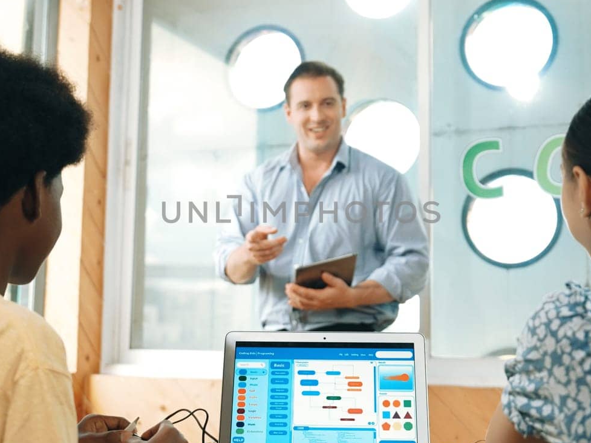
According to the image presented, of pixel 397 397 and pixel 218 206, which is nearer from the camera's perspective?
pixel 397 397

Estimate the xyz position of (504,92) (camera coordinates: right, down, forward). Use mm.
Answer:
(811, -501, 3061)

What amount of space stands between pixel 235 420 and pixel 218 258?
1.33m

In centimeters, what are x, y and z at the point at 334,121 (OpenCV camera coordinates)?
(16, -40, 316)

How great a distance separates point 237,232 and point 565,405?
7.49 feet

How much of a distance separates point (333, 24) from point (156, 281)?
139 centimetres

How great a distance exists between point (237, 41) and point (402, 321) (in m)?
1.43

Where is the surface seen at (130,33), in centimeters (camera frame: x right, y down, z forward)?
(-78, -89, 373)

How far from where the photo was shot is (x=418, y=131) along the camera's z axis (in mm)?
3157

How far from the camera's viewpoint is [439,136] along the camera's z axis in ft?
10.3

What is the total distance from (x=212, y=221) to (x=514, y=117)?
135 cm

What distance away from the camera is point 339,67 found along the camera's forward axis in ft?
10.8

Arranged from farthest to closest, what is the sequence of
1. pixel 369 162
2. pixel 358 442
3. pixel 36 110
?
pixel 369 162 → pixel 358 442 → pixel 36 110

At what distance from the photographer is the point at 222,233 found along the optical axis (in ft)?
10.7

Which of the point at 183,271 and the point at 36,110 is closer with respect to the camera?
the point at 36,110

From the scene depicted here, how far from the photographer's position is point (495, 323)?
9.82ft

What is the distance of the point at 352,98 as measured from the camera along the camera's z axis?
10.7ft

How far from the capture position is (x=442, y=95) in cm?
313

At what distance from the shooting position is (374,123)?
3235mm

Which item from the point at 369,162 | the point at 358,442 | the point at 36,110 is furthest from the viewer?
the point at 369,162

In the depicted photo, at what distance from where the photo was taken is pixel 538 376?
1054 mm

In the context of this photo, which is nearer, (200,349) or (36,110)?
(36,110)

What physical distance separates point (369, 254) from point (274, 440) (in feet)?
4.25
